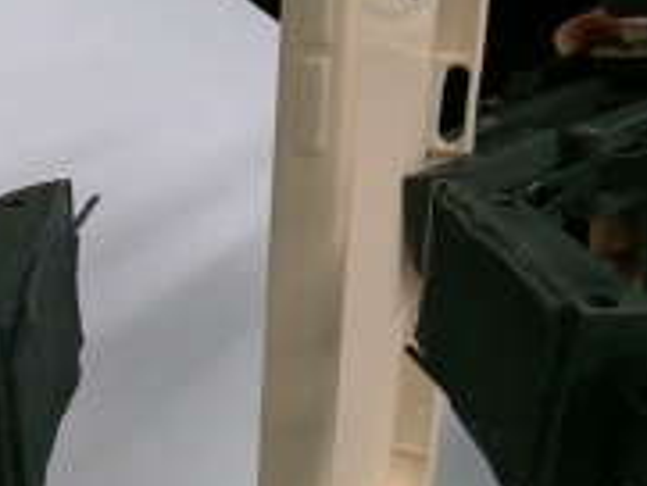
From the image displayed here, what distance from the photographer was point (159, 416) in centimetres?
25.6

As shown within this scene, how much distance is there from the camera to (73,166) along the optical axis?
1.072ft

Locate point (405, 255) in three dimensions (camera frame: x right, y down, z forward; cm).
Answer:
(1.7, 0.3, 17.5)

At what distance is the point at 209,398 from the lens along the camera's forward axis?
0.275m

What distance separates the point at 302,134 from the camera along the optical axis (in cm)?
9.4

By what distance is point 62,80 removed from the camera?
1.216 feet

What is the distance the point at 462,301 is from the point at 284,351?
0.023 meters

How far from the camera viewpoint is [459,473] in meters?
0.320

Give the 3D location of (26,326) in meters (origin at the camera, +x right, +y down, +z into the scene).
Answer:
(-0.032, 0.009, 0.081)

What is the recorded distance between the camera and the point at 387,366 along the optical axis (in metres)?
0.177

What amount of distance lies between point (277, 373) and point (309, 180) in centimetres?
2.5

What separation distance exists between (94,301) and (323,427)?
7.66 inches

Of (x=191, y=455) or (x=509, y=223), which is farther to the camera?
(x=191, y=455)

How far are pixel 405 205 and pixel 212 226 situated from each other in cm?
19.2

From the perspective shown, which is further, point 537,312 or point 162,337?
point 162,337

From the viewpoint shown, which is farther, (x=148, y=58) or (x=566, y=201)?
(x=148, y=58)

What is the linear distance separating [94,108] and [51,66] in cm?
3.5

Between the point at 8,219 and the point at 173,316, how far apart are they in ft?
0.674

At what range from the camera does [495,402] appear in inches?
3.47

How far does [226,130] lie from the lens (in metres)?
0.418

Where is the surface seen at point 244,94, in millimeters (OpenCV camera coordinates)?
(-48, -88, 460)

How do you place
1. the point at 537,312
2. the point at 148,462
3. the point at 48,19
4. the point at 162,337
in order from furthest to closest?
the point at 48,19 → the point at 162,337 → the point at 148,462 → the point at 537,312

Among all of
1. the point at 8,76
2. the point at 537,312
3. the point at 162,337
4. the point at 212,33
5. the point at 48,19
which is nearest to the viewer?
the point at 537,312
